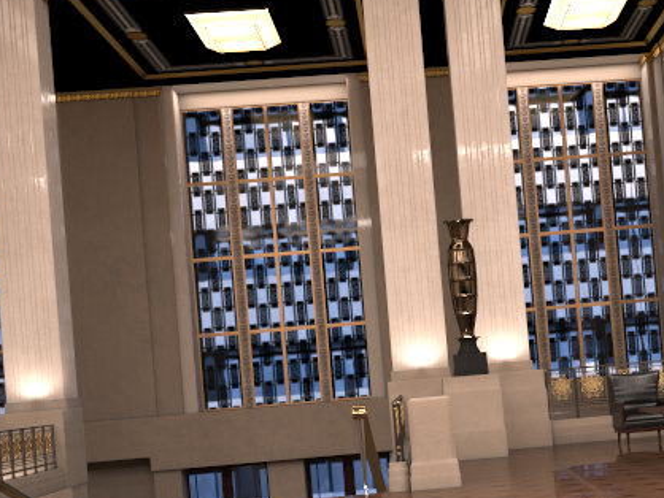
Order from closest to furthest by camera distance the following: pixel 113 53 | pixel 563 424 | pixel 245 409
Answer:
pixel 563 424, pixel 113 53, pixel 245 409

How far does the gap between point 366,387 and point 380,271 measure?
2129 mm

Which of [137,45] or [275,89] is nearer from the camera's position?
[137,45]

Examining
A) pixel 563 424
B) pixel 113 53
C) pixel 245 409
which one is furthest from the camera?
pixel 245 409

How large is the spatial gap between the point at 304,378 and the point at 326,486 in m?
1.98

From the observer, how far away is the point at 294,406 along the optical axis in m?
24.0

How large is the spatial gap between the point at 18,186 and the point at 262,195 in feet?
25.3

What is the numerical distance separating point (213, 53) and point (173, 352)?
16.9 ft

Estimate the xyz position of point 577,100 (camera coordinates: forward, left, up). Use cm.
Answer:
(2513, -442, 269)

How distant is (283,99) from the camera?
83.4ft

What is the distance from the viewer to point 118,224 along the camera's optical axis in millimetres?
24765

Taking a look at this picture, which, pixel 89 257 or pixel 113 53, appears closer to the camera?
pixel 113 53

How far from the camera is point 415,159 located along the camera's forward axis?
58.4ft

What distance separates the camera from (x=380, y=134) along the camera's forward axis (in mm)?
17853

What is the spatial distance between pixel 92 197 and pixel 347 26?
225 inches

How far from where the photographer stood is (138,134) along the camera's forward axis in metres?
24.9

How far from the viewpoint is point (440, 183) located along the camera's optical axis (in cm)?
2448

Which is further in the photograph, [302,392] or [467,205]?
[302,392]

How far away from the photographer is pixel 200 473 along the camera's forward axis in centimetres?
2450

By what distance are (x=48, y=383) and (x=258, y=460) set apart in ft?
22.2

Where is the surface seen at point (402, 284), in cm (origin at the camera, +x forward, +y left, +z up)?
(1766, -89, -45)

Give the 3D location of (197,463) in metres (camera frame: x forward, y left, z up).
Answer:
(23.96, 2.25, -3.65)

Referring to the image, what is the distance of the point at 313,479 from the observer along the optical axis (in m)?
24.4
